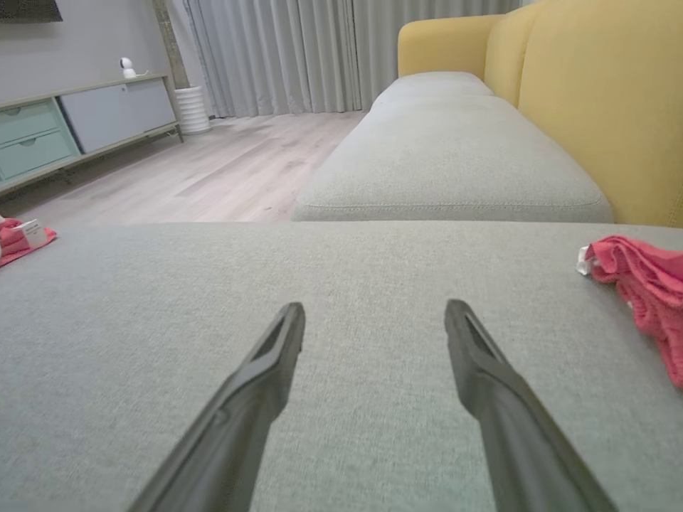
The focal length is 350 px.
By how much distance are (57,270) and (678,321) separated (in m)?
0.558

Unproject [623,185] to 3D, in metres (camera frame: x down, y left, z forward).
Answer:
(-0.120, -0.471, 0.551)

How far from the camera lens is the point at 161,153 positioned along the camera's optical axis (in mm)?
2784

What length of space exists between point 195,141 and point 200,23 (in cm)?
146.3

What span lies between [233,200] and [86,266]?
1.344m

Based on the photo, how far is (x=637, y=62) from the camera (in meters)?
0.541

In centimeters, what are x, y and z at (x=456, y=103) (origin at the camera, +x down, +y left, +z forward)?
(-51.5, -38.9, 119.3)

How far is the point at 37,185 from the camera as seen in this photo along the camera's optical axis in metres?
2.309

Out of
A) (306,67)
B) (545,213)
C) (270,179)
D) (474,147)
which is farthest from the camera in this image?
(306,67)

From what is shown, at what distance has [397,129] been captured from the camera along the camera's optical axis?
2.976 feet

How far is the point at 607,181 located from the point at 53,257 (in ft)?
2.814

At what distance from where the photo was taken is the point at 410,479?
16.3 cm

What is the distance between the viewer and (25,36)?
2197mm

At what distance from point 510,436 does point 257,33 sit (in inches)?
164.74

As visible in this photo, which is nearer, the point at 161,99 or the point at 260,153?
the point at 260,153

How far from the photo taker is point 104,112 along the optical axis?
231.5 centimetres

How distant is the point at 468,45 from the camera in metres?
2.383

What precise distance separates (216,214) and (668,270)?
1582 mm

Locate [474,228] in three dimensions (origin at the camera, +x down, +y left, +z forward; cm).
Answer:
(-3.2, -15.3, 39.5)

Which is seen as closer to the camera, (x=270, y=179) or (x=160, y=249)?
(x=160, y=249)

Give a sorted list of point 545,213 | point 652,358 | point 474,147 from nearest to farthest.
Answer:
point 652,358 < point 545,213 < point 474,147

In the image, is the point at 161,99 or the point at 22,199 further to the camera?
the point at 161,99

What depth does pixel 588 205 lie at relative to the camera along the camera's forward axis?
0.525m
